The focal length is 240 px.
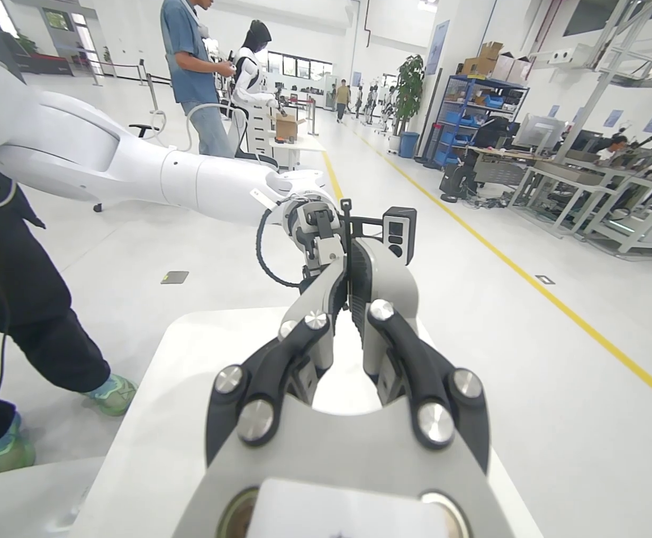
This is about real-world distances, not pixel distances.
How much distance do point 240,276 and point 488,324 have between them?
1.721m

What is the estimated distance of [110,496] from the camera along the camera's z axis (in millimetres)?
348

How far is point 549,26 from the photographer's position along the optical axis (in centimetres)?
415.8

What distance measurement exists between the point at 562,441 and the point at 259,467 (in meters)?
1.614

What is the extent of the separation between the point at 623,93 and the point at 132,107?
7794 mm

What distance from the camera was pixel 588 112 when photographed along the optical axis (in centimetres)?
258.0

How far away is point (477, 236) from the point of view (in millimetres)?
2462

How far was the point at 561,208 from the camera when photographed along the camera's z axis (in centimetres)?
290.2

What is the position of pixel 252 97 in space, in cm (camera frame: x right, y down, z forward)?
(-70.9, -169.7, 228.7)

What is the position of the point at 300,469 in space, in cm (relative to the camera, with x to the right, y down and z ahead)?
(-0.5, 4.4, 5.5)

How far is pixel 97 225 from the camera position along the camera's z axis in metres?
2.009

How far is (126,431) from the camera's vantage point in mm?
407

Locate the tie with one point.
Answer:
(346,214)

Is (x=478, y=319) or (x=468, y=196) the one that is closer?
(x=478, y=319)

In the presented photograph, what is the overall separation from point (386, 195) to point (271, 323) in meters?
2.986

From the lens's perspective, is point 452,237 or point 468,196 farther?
point 468,196

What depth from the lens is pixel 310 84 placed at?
229.80 inches

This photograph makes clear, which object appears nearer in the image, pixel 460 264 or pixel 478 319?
pixel 478 319
